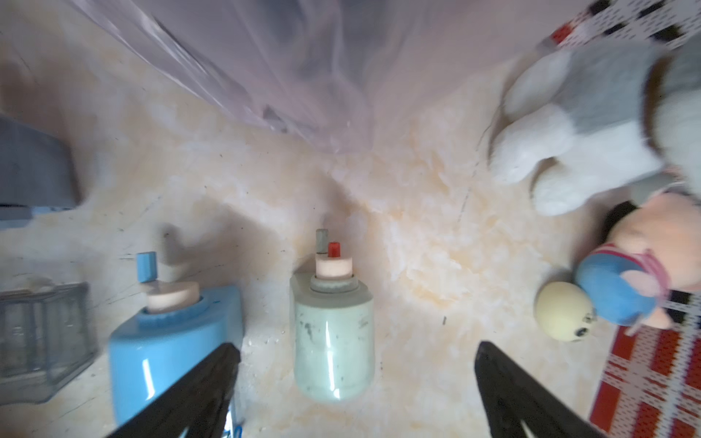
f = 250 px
Give the depth of the point at (556,223) relative to the camera. (Unit: cm)
34.0 cm.

Is the separation between the point at (583,115) and the camera under 10 cm? True or false?
False.

How far away does the point at (159,123) sit from the point where this was shot (cm)?
19.5 cm.

